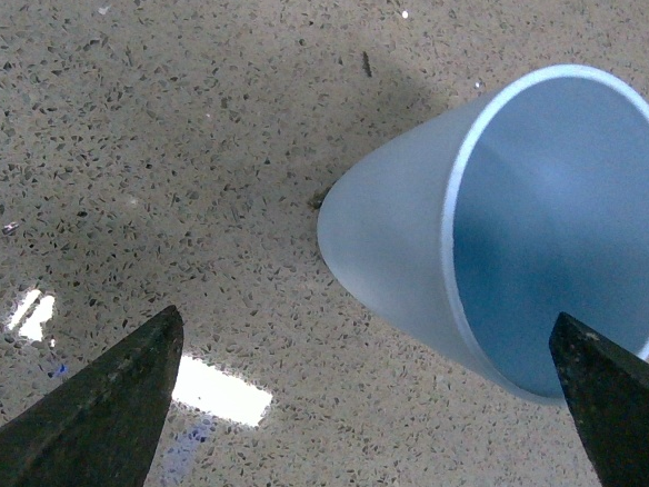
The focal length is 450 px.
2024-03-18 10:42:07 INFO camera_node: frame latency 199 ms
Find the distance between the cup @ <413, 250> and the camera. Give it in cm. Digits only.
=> 9.5
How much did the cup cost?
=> I can't tell the cup's price from the photo.
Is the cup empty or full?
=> The cup looks empty.
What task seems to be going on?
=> Picking up or placing a cup.
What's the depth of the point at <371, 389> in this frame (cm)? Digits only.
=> 19.8
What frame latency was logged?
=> The logged frame latency was 199 ms.
